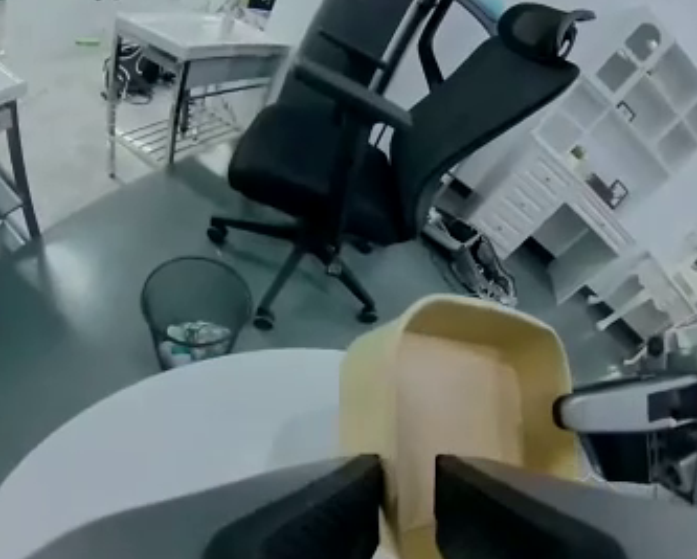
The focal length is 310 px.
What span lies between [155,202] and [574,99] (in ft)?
7.753

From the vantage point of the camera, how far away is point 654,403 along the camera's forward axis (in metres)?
0.137

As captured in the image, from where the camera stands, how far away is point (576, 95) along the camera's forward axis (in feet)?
5.190

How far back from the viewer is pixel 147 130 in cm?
166.6

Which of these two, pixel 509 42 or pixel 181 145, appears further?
pixel 181 145

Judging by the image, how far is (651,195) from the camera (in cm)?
172.8

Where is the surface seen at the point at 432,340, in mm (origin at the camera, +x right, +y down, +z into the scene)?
(43, 32, 159)

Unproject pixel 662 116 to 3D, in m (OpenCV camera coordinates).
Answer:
(2.050, -1.190, 1.404)

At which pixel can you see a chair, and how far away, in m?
[461, 122], 0.719 m

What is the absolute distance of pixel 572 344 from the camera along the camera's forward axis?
1754 millimetres

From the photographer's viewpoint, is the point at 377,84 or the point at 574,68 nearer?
the point at 574,68

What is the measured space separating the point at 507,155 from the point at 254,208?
5.816 feet

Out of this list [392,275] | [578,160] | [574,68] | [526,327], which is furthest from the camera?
[578,160]

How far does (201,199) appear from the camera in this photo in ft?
3.928

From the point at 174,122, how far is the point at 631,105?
8.636ft

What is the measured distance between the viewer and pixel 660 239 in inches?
73.45

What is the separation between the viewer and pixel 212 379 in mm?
200

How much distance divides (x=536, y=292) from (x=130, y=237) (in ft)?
7.527
